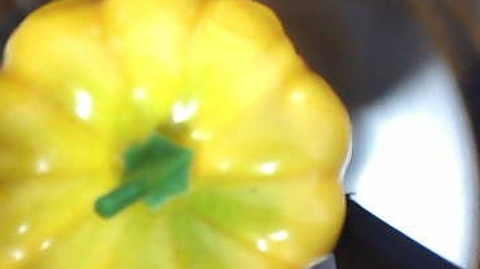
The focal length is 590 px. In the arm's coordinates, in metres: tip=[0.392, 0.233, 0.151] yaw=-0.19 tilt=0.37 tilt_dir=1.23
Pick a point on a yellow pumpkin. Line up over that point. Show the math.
Yellow pumpkin: at (144, 157)
Going straight down, the gripper lands at: (157, 218)
Offset right in the picture ≈ -0.004 m
Offset up in the picture ≈ 0.017 m
Picture right, in the arm's axes = (cos(yaw), sin(yaw)) = (cos(-0.19), sin(-0.19)) = (0.982, -0.189)
Picture up, in the arm's axes = (-sin(yaw), cos(yaw)) = (0.189, 0.982)
Move = offset right × picture right + offset up × picture up = -0.004 × (0.982, -0.189) + 0.017 × (0.189, 0.982) = (-0.001, 0.017) m
Goal = tip + move = (0.392, 0.233) + (-0.001, 0.017) = (0.391, 0.250) m
Length of the move = √((-0.001)² + 0.017²) = 0.017 m
Lined up to begin with (within 0.02 m)? 0.017 < 0.02, so yes
